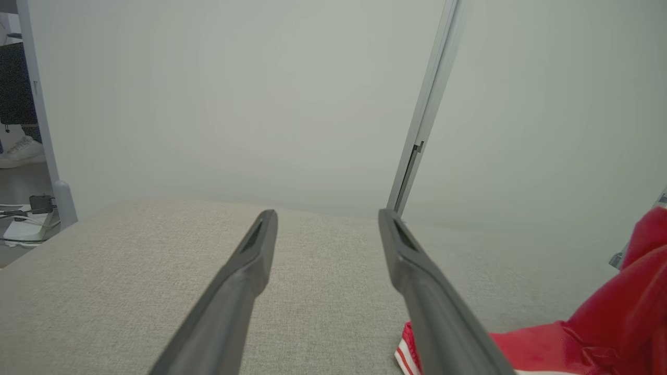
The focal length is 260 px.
If I'm looking through this camera, how far away is the surface at (x=220, y=162) (metres)? Round it.
~0.71 metres
Give me the difference in range between the surface at (x=605, y=31) and the surface at (x=70, y=303), the first being farther. Use metres. Round it.
~0.43 metres
Compare the surface at (x=497, y=137) with the surface at (x=392, y=297): which one is closer to the camera?
the surface at (x=392, y=297)
Could you check if the surface at (x=171, y=295) is closer to the camera than 0.5 metres? (yes/no)
yes
What's the depth to the surface at (x=61, y=155) (metres)? Round it.
~0.64 metres
